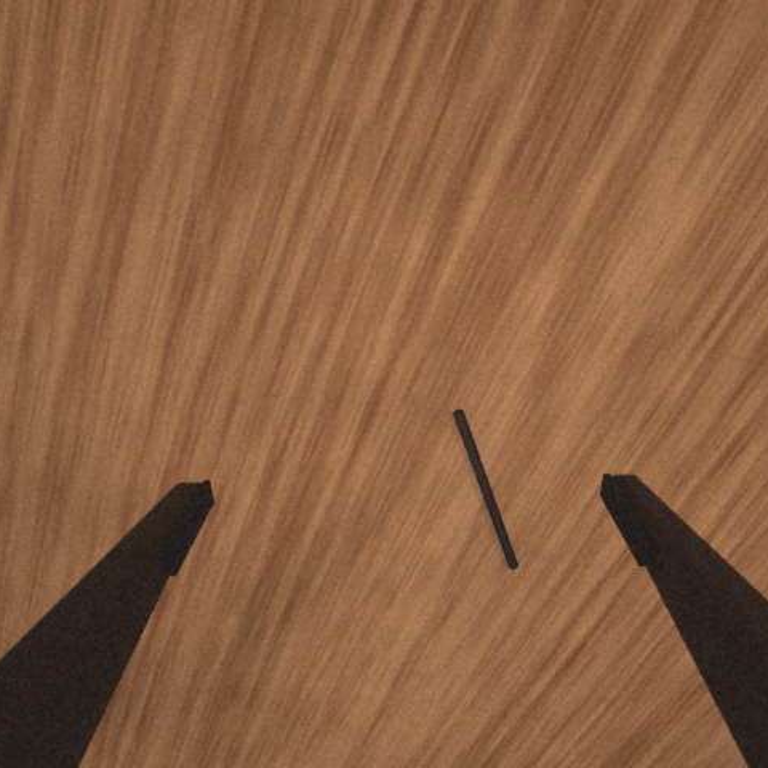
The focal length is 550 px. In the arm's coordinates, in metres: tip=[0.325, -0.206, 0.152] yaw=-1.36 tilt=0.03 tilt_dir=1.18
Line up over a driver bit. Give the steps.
Driver bit: at (485, 487)
Going straight down, the gripper lands at: (411, 349)
Offset right in the picture ≈ 0.029 m
Offset up in the picture ≈ -0.057 m
Picture right, in the arm's axes = (cos(yaw), sin(yaw)) = (cos(-1.36), sin(-1.36)) = (0.209, -0.978)
Picture up, in the arm's axes = (-sin(yaw), cos(yaw)) = (0.978, 0.209)
Move = offset right * picture right + offset up * picture up = 0.029 * (0.209, -0.978) + (-0.057) * (0.978, 0.209) = (-0.050, -0.040) m
Target = tip + move = (0.325, -0.206) + (-0.050, -0.040) = (0.275, -0.246) m
Length of the move = sqrt((-0.050)^2 + (-0.040)^2) = 0.064 m
Lined up to begin with (within 0.02 m)? 0.064 >= 0.02, so no
